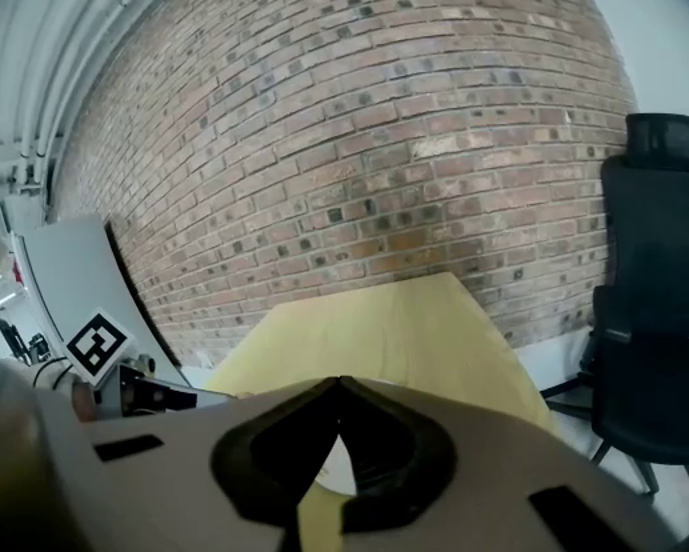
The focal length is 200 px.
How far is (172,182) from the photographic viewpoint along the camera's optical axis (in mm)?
619

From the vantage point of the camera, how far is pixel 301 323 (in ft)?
1.757

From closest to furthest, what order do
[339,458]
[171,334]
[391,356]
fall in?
[339,458]
[391,356]
[171,334]

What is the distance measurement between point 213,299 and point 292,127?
2.481 feet

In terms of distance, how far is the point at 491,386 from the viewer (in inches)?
8.23

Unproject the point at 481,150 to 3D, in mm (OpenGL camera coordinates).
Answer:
(376, 343, -437)

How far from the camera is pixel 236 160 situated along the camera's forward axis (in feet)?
1.827

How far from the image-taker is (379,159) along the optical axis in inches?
19.71

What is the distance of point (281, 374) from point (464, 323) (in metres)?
0.361

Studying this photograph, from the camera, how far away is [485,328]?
0.307 m

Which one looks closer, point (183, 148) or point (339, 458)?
point (339, 458)

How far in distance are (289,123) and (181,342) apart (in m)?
1.311

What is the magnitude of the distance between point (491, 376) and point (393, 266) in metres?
0.422

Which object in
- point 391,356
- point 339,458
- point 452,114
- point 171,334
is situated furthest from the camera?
point 171,334

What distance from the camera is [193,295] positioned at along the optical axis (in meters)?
0.819

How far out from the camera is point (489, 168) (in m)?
0.450

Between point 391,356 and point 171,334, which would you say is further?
point 171,334

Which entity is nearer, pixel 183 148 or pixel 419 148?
pixel 419 148

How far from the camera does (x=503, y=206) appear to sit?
0.478 meters

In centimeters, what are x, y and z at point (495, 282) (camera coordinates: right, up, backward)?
(48.4, -1.8, -56.3)

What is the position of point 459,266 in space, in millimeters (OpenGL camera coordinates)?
(350, 31, -569)

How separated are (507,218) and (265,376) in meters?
0.745

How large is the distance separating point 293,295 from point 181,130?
0.784 metres
